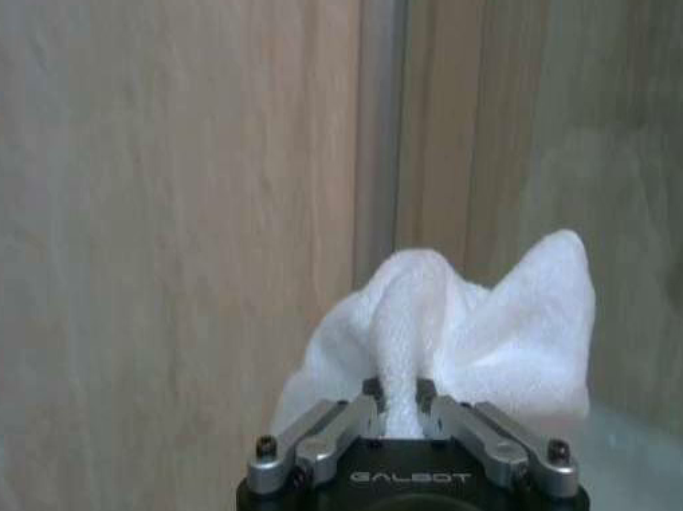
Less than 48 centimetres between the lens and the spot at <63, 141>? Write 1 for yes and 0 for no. 1
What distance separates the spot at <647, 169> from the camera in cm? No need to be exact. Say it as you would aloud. thirty-six centimetres
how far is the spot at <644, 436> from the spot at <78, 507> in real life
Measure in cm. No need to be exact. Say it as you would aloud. forty-nine centimetres
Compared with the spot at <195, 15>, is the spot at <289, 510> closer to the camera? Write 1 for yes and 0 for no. 1
